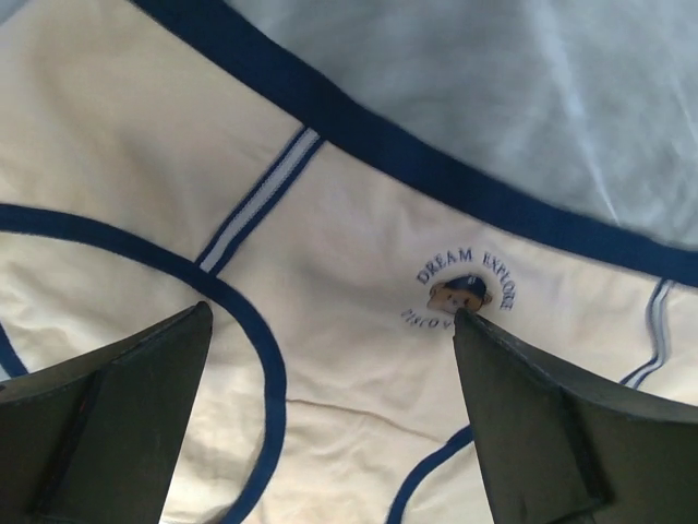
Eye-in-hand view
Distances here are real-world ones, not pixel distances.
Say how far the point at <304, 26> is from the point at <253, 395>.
129 millimetres.
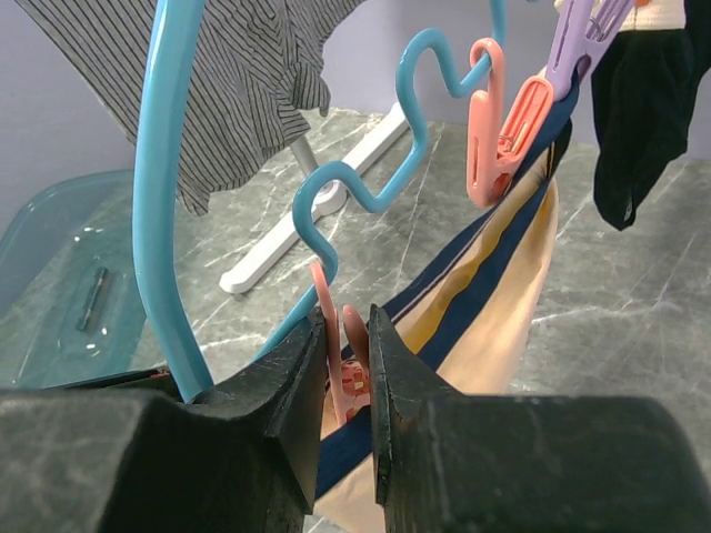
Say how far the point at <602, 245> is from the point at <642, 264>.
43 millimetres.
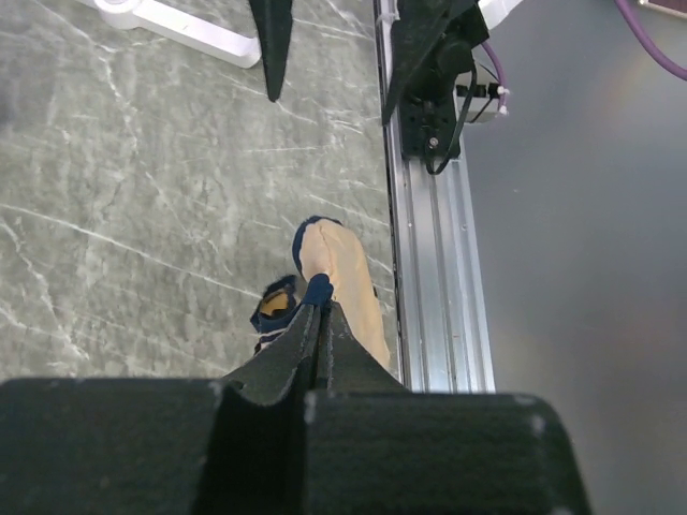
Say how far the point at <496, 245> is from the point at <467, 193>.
68 millimetres.
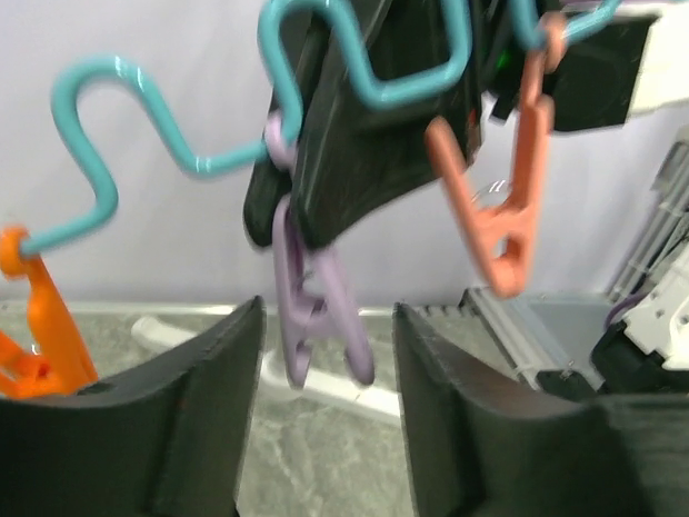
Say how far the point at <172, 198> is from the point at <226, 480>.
514 millimetres.
